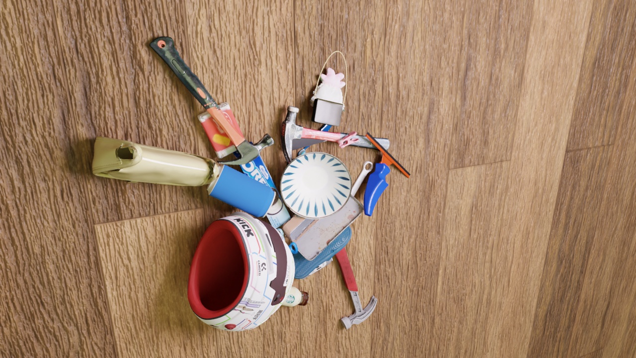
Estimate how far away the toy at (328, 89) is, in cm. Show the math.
Edge pixels: (329, 67), (329, 101)
True span ~ 8.7 cm
Span in pixels = 101 - 67 = 34 px
Focal length ~ 460 px
Depth = focal length * true span / span in pixels = 460 * 8.7 / 34 = 117.7 cm
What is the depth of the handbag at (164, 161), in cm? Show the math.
Edge pixels: (93, 155), (216, 175)
True span ~ 26.8 cm
Span in pixels = sqrt((216 - 93)**2 + (175 - 155)**2) = 125 px
Depth = focal length * true span / span in pixels = 460 * 26.8 / 125 = 98.6 cm
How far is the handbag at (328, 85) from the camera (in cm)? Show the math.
Edge pixels: (334, 51), (324, 128)
True span ~ 19.2 cm
Span in pixels = sqrt((334 - 324)**2 + (128 - 51)**2) = 78 px
Depth = focal length * true span / span in pixels = 460 * 19.2 / 78 = 113.2 cm
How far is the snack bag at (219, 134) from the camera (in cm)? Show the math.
Edge pixels: (207, 111), (229, 155)
True span ~ 11.6 cm
Span in pixels = sqrt((229 - 207)**2 + (155 - 111)**2) = 49 px
Depth = focal length * true span / span in pixels = 460 * 11.6 / 49 = 108.9 cm
